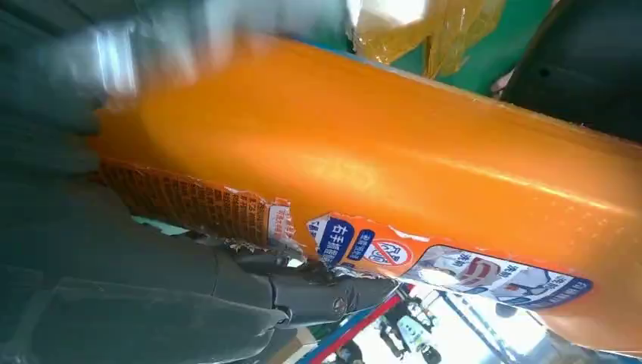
Quick check: how far is point (481, 46) from point (375, 52)?
A) 59.5 cm
B) 128.3 cm
C) 27.6 cm
C
distance from camera to point (488, 43)?
A) 54.1 cm
B) 25.4 cm
C) 11.9 cm
A
Guess how far point (375, 52) is from the lens.
A) 19.4 cm
B) 35.4 cm
B
As seen in the photo, which lies farther from the camera: point (428, 70) or point (418, 19)?
A) point (428, 70)
B) point (418, 19)
A
